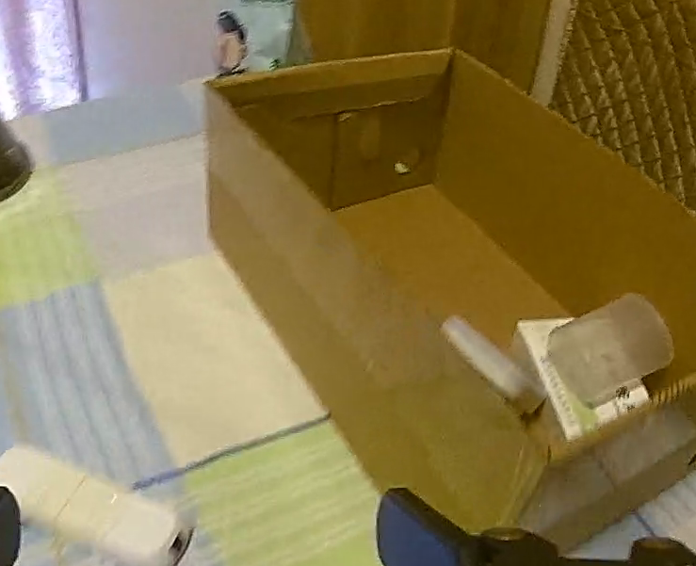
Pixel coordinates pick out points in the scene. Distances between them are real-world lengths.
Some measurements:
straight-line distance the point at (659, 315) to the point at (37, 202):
18.7 in
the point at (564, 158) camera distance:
18.5 in
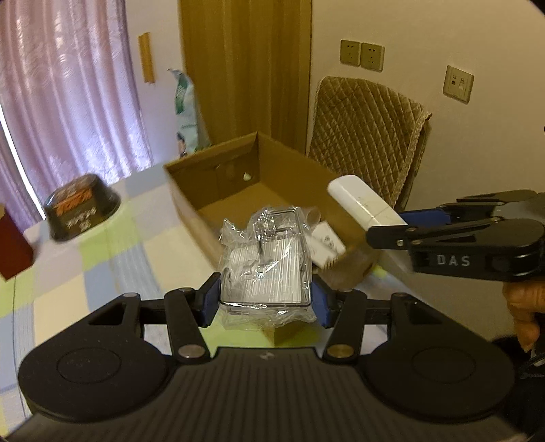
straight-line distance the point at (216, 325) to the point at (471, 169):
29.8 in
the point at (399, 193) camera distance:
27.9 in
